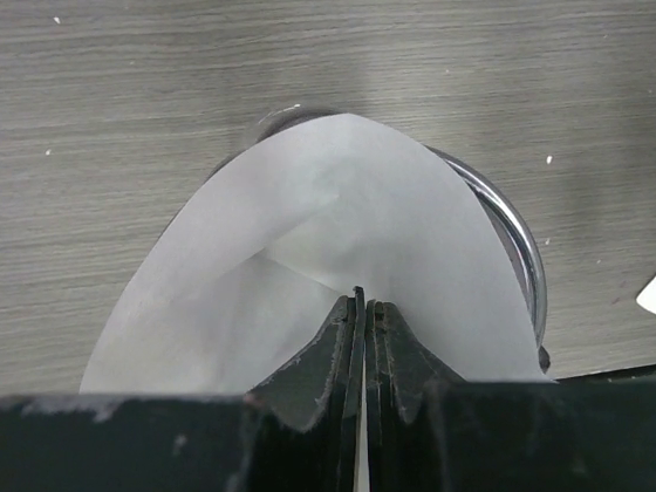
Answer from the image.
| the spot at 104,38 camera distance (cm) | 28.8 |
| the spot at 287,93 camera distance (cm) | 30.7 |
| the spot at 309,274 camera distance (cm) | 16.4 |
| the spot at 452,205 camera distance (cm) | 13.9 |
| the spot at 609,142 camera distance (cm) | 33.5 |
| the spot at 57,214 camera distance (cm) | 32.4 |
